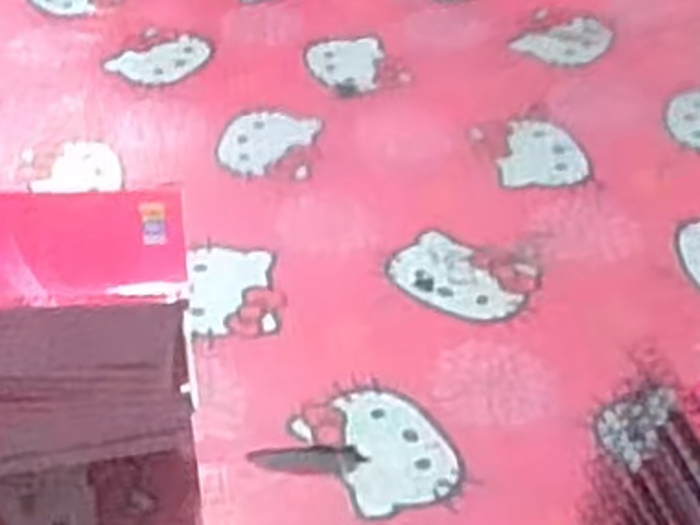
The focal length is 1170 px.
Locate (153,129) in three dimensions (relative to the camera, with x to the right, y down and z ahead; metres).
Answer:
(-0.142, -0.095, 0.836)

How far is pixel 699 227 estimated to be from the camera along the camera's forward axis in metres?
0.797

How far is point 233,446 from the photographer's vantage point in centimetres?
62.6

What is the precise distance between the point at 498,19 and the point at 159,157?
1.095 ft

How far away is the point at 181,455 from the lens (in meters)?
0.619

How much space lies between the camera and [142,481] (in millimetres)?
605

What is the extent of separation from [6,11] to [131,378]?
0.505 meters

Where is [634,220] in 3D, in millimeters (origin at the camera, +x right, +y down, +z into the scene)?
(179, -30, 803)

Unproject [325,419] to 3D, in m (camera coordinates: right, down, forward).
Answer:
(-0.016, 0.083, 0.647)

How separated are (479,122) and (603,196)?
10.6cm

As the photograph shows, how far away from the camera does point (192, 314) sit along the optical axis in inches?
27.53

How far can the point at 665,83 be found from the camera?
0.930 m

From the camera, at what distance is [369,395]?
663 millimetres

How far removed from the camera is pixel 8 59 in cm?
89.1

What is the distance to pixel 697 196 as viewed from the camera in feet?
2.717

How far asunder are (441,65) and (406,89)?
4.5 centimetres
